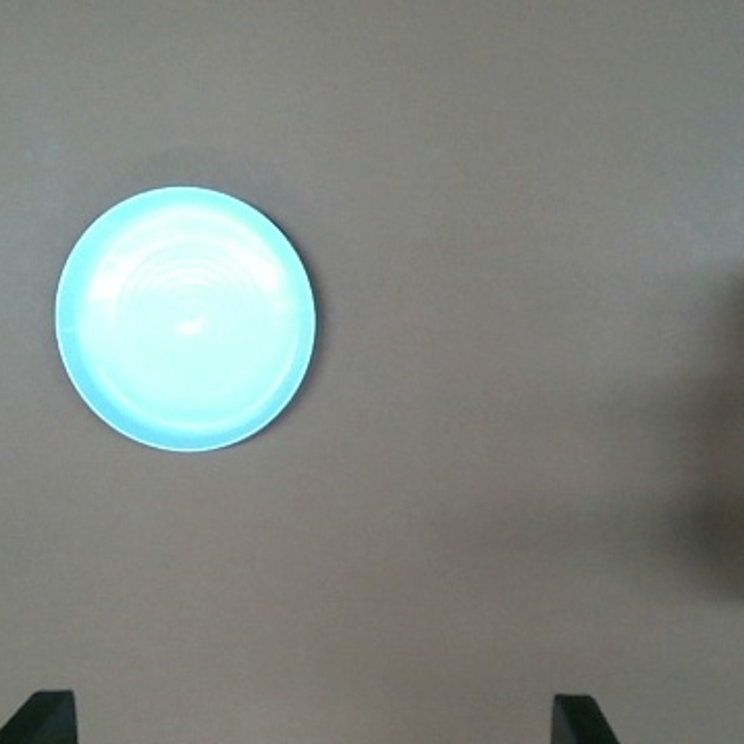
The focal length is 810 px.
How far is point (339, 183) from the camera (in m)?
0.57
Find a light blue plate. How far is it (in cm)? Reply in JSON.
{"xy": [183, 291], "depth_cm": 57.4}
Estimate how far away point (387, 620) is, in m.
0.61
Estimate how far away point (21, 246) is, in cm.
58.1
